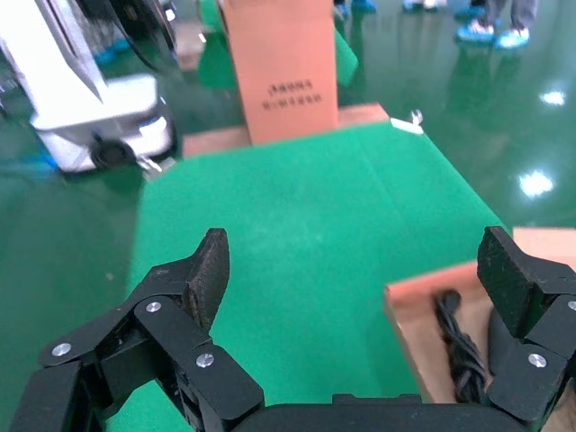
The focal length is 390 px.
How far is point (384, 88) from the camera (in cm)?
255.1
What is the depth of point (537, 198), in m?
1.651
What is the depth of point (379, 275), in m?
0.573
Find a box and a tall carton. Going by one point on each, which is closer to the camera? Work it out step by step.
Box: at (415, 319), depth ≈ 50.7 cm
Tall carton: at (282, 67), depth ≈ 156.6 cm
Compare the depths: 50.7 < 156.6
Answer: box
